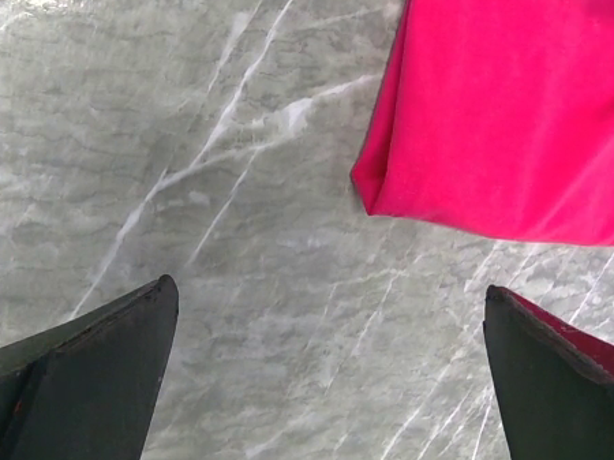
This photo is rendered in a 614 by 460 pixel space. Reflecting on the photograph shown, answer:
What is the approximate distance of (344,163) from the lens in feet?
0.834

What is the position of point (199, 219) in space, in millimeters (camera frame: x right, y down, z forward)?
(-45, -5, 233)

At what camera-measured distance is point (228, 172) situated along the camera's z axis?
0.762ft

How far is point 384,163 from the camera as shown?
0.827 feet

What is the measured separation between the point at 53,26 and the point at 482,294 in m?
0.256

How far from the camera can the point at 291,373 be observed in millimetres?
273

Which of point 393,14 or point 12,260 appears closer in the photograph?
point 12,260

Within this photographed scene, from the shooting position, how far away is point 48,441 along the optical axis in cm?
9.2

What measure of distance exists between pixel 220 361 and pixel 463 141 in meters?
0.157

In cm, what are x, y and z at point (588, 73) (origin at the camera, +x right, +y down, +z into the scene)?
(15.8, -8.8, 28.6)

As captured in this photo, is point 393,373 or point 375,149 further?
point 393,373

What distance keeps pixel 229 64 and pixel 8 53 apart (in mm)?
77

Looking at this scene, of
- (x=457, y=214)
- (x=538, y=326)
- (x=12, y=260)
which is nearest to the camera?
(x=538, y=326)

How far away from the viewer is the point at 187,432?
25.7 cm

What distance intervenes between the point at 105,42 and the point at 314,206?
110mm

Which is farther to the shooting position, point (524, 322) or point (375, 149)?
point (375, 149)

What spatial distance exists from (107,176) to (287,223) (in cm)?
8.0

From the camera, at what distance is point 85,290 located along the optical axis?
0.221 meters

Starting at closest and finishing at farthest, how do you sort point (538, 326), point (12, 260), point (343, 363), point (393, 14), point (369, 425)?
1. point (538, 326)
2. point (12, 260)
3. point (393, 14)
4. point (343, 363)
5. point (369, 425)

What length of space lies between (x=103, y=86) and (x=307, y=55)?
0.277 feet

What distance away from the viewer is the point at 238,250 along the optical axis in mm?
243

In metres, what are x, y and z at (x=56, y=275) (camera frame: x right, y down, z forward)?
(-0.097, 0.018, 0.215)

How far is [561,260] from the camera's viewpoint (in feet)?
1.117
